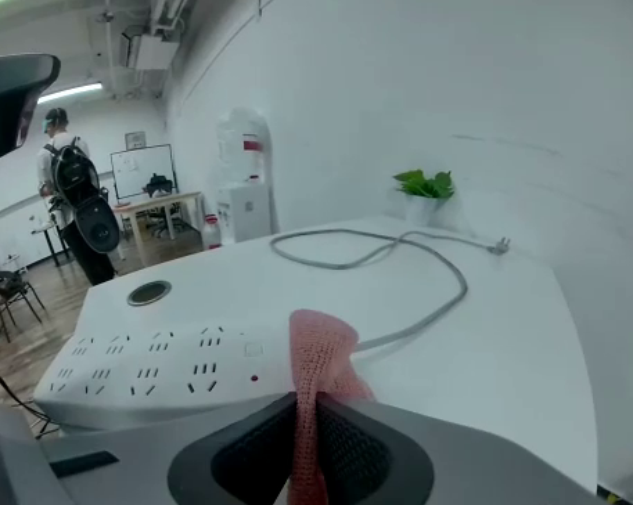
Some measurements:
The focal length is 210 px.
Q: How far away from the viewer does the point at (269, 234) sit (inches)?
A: 58.5 in
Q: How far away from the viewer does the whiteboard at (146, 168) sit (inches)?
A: 130.5 in
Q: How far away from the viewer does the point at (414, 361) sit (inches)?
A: 6.3 in
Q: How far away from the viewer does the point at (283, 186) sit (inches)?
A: 51.2 in
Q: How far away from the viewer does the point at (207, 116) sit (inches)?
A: 78.0 in
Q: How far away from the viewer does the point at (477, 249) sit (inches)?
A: 18.9 in
